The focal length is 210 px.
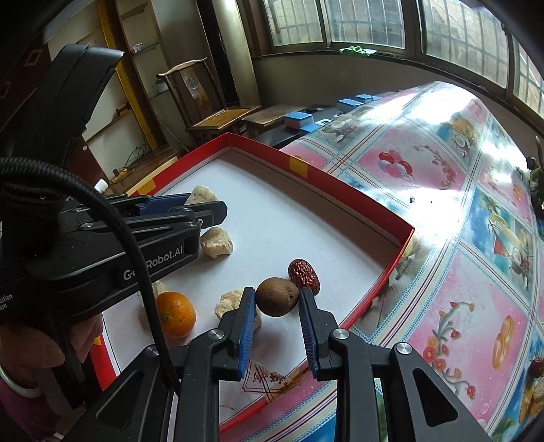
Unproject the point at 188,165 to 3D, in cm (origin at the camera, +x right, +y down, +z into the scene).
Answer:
(-11.5, -10.3, 25.2)

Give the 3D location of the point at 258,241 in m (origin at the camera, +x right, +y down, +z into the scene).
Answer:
(-0.013, 0.000, 0.178)

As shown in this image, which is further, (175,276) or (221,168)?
(221,168)

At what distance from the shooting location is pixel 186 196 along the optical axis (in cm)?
16.3

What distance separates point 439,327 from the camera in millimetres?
112

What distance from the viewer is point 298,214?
0.190 m

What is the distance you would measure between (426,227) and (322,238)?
0.362 feet

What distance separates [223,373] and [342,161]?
239 millimetres

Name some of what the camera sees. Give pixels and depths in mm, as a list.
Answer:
- red date (303,276): 136 mm
- brown round fruit (277,296): 117 mm

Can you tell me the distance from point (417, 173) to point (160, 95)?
1.893 metres

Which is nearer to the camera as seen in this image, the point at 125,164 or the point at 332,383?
the point at 332,383

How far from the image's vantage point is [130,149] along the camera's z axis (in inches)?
56.77

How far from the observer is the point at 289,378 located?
9.5 cm

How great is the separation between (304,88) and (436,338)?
1.723m

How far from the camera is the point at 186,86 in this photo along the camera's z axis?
3.627ft

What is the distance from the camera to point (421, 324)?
0.388ft

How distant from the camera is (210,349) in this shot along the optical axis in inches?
2.69

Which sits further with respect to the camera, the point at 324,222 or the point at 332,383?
the point at 324,222
